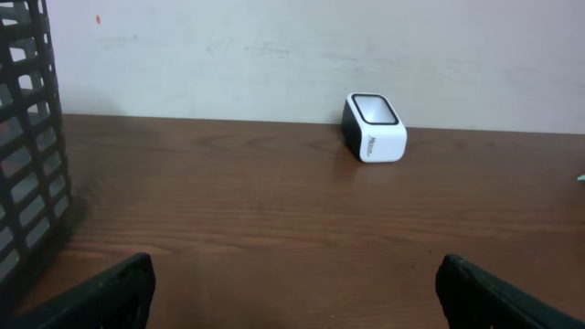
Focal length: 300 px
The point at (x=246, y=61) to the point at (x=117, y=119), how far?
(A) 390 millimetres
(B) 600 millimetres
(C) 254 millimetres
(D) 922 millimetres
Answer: C
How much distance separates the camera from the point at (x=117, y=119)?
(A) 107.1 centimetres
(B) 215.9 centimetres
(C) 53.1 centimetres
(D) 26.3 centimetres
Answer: C
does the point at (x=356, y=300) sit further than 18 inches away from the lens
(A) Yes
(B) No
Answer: B
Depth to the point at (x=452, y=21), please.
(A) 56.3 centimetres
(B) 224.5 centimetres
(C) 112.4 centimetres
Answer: A
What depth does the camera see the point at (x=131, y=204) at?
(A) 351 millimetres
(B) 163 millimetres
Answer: A
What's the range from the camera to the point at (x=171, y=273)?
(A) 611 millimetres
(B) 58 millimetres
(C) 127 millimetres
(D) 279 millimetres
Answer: D
